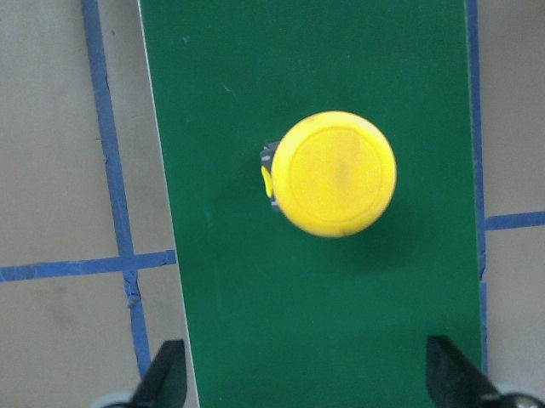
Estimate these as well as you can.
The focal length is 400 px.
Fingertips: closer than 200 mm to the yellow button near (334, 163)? yes
